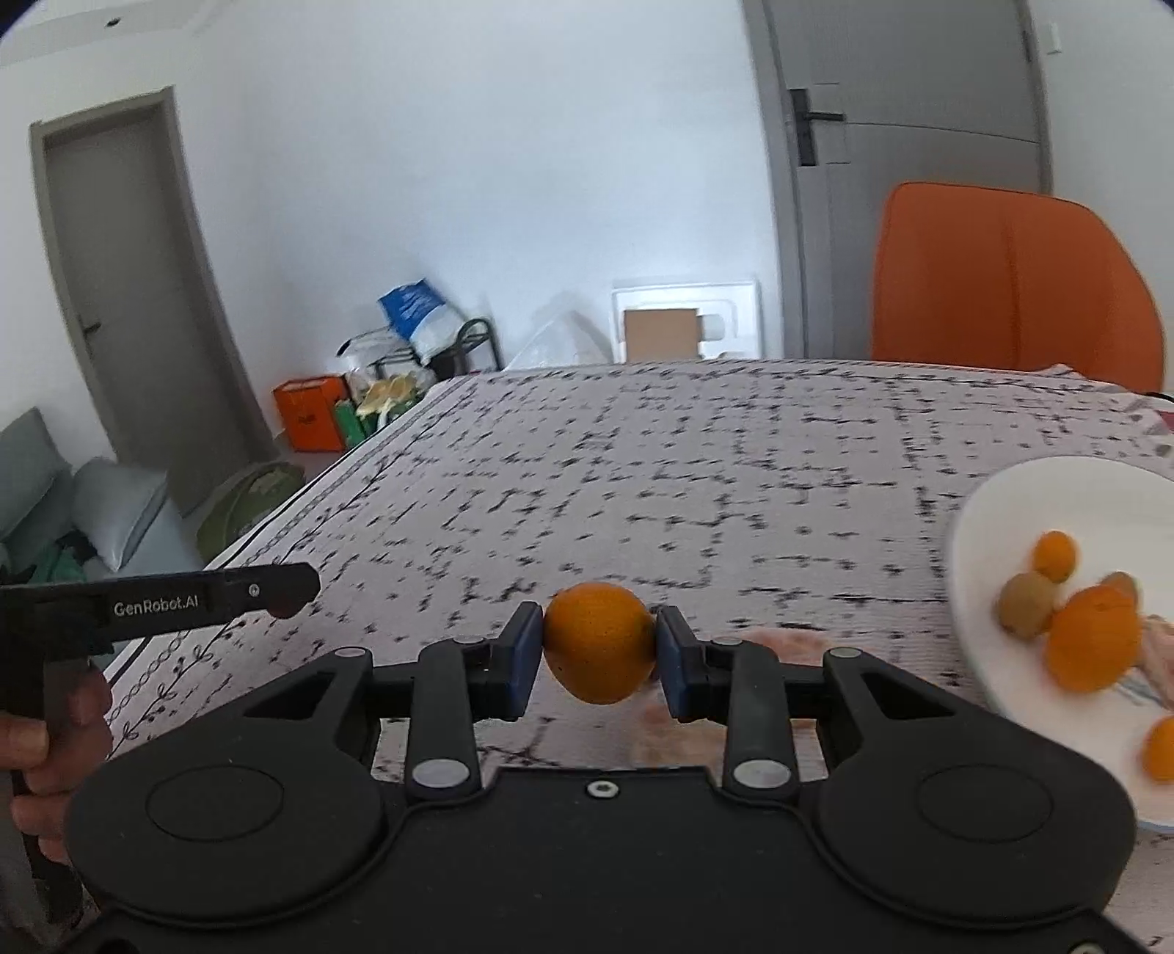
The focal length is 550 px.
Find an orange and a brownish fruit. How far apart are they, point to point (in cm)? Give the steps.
Orange: pixel (596, 630), depth ≈ 12.4 cm
Brownish fruit: pixel (1025, 604), depth ≈ 16.2 cm
Difference in the image plane ≈ 16.5 cm
Depth difference = 16.2 - 12.4 = 3.8 cm
Distance = sqrt(difference in the image plane^2 + depth difference^2) = sqrt(16.5^2 + 3.8^2) = 16.9 cm
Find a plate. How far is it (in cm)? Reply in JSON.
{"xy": [984, 551], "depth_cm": 18.7}
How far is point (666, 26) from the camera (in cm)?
116.6
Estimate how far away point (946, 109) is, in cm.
102.6
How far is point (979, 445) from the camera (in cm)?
28.9
